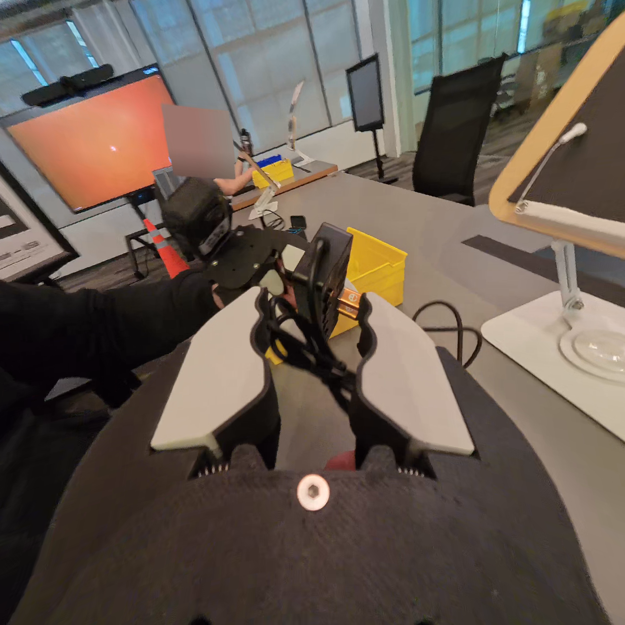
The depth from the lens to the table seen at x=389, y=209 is 91.6 centimetres.
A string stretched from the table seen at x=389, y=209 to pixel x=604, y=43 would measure 64.6 centimetres.
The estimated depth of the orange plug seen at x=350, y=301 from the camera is 19.3 centimetres.
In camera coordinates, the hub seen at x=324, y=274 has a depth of 14.7 centimetres.
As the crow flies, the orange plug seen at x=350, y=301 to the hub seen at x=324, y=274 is 5.2 centimetres.
